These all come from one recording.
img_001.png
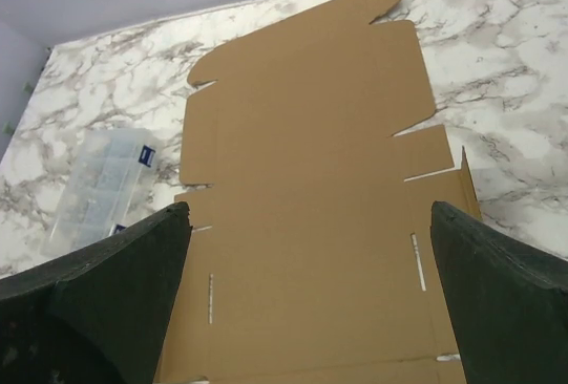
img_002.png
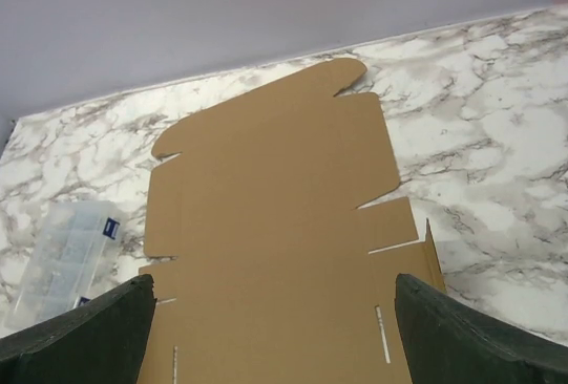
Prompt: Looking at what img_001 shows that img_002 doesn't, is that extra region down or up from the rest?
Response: down

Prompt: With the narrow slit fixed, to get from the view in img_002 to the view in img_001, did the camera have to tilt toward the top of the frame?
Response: no

